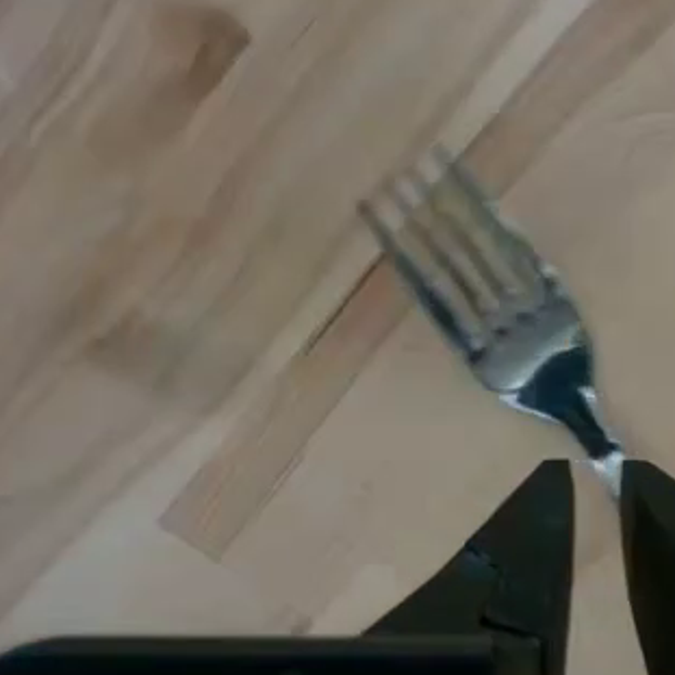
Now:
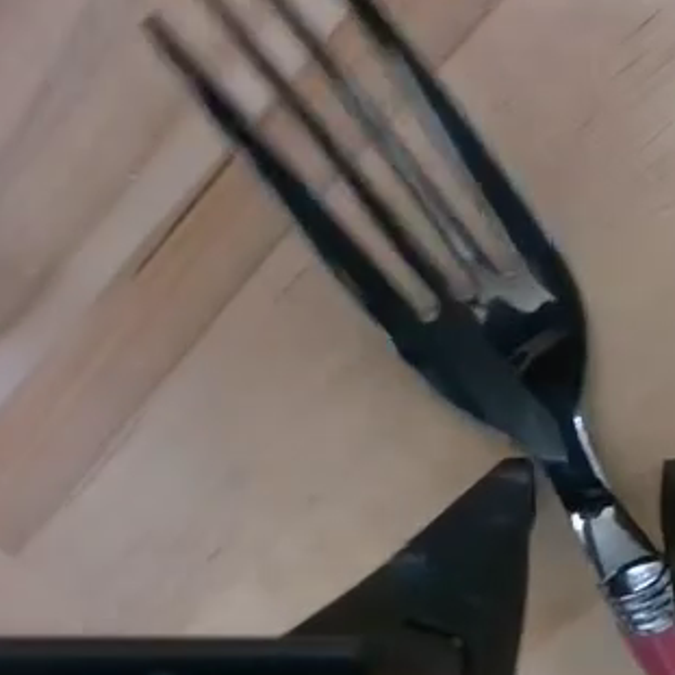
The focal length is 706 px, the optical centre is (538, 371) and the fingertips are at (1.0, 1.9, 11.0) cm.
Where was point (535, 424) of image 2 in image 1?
[559, 400]
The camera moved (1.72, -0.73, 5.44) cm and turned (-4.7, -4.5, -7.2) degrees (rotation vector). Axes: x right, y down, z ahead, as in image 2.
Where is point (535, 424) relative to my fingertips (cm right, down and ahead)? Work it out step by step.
In image 1: (559, 400)
Lens distortion: small
Without the rotation = (559, 400) rotated by (4.7, 4.5, 7.2) degrees = (614, 348)
Disparity in x = 614 − 535 = 79 px
Pixels from centre = 614 − 538 = 76 px
Depth = (focal length × move right − pixels from centre × move ahead) ÷ disparity = (706 × 1.72 − 76 × 5.44) ÷ 79 = (1214.32 − 413.44) ÷ 79 = 800.88 ÷ 79 = 10.1 cm
Right of the camera = (x − centre x) × depth ÷ focal length = (535 − 538) × 10.1 ÷ 706 = 0.0 cm
Down from the camera = (y − centre y) × depth ÷ focal length = (424 − 371) × 10.1 ÷ 706 = 0.8 cm
Offset = (right, down, depth) − fingertips = (0.0, 0.8, 10.1) − (1.0, 1.9, 11.0) = (-1.0, -1.1, -0.9) cm
Would closing now pinch that exact spot? maybe
